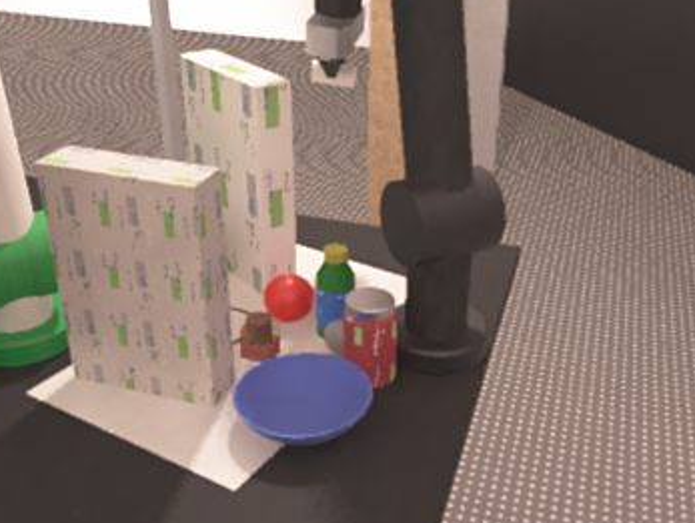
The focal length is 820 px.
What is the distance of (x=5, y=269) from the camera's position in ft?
3.264

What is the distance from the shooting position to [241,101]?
1078mm

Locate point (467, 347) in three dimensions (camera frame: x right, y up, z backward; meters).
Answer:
(0.149, -0.107, -1.007)

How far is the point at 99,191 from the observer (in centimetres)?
87.8

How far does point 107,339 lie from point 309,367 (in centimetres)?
23.3

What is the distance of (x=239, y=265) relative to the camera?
122.0 cm

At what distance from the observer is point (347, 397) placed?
3.142ft

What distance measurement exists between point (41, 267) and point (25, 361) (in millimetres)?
119

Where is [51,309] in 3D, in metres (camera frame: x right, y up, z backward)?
(-0.372, -0.061, -1.078)

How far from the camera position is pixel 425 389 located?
38.98 inches

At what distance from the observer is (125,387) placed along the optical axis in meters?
0.997

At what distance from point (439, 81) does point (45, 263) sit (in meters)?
0.515

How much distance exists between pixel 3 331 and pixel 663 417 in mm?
1645

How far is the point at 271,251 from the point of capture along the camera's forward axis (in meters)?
1.155

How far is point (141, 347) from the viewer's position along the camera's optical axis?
0.958 m

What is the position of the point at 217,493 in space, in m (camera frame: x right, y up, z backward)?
(-0.129, -0.234, -0.841)
